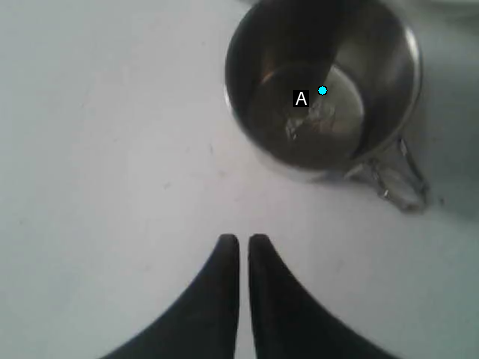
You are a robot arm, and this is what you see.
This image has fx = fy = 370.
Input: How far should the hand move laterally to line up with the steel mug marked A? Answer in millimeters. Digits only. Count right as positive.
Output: +52
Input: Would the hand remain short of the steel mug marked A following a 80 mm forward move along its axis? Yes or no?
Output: yes
